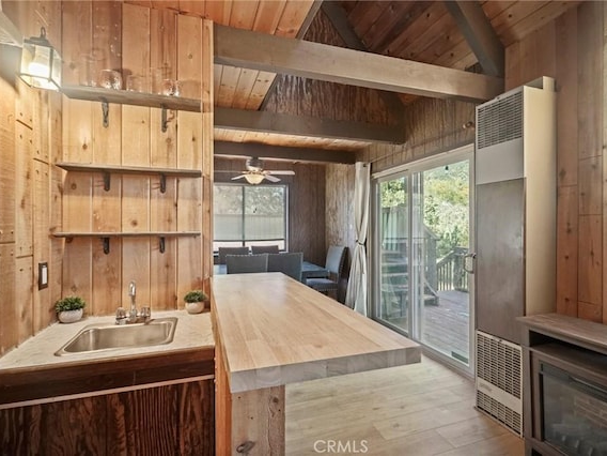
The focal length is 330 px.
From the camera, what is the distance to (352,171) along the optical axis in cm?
551

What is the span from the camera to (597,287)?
1.99 m

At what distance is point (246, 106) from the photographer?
3541 mm

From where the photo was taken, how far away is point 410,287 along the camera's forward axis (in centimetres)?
398

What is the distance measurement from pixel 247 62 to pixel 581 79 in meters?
2.12

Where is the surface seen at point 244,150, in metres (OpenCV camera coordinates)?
(-0.88, -1.16, 4.89)

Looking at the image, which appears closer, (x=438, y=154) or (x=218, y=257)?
(x=438, y=154)

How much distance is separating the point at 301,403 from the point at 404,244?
7.55 ft

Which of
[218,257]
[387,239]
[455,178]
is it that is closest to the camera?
[455,178]

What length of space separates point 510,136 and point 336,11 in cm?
259

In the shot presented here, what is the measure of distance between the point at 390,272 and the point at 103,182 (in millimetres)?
3683

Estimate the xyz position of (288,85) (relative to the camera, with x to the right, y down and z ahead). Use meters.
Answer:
(-0.18, -1.65, 3.80)

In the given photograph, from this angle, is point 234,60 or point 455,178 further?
point 455,178

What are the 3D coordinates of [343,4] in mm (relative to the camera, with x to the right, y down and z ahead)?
(451, -2508, 3693)

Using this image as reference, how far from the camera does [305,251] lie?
6.58 metres

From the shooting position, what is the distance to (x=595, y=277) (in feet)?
6.57

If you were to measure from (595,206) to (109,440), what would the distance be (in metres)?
2.84

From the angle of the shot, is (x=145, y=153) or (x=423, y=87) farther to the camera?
(x=423, y=87)

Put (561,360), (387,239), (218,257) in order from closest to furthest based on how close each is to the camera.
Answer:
1. (561,360)
2. (387,239)
3. (218,257)

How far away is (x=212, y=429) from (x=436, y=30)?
3551 mm

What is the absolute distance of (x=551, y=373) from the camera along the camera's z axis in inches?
74.3

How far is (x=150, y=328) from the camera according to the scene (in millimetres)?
1727

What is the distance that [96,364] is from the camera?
1275 millimetres
